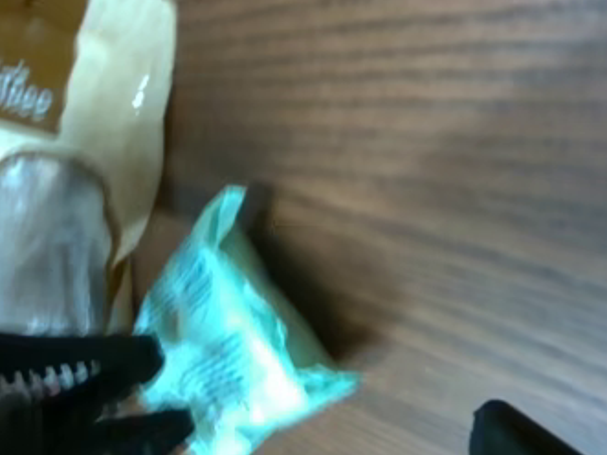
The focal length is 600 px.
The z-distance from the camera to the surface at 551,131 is 5.8 in.
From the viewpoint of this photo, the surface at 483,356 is 7.1 in away.
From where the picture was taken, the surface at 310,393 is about 7.3 in away.
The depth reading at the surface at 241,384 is 7.8 in.
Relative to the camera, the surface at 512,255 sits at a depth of 6.4 in.
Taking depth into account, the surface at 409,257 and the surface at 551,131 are 2.2 in apart.
